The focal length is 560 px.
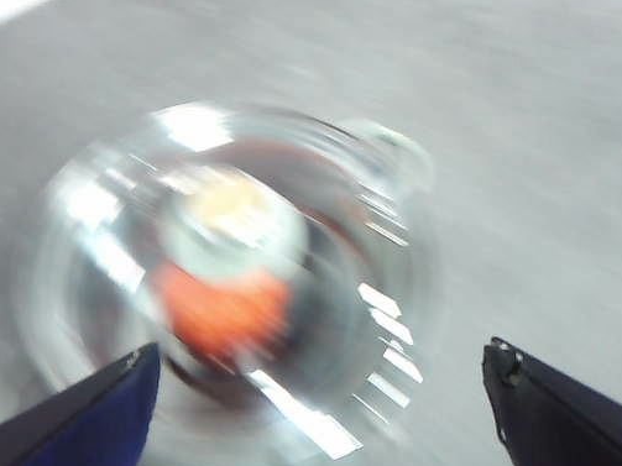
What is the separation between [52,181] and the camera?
1.750 feet

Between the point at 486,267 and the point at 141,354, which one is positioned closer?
the point at 141,354

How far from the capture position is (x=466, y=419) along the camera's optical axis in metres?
0.439

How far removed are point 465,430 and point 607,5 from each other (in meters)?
0.558

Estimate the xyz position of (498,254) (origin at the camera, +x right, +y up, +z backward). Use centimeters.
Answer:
(17.4, -1.9, -51.5)

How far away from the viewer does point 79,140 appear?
55.5 cm

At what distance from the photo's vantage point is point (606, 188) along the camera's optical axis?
555 mm

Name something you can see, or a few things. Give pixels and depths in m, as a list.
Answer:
- lid (105,208): 0.378 m

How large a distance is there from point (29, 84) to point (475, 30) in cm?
49.4

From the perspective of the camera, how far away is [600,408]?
93 millimetres

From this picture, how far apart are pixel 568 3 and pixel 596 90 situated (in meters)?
0.144

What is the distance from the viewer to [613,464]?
0.272 feet

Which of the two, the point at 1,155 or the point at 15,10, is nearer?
the point at 1,155

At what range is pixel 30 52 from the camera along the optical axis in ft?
1.995

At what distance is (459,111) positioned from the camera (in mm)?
599

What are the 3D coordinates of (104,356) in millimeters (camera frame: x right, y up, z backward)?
(-126, -76, -345)

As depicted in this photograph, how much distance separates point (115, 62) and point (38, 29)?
10.0cm

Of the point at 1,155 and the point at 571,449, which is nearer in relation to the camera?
the point at 571,449
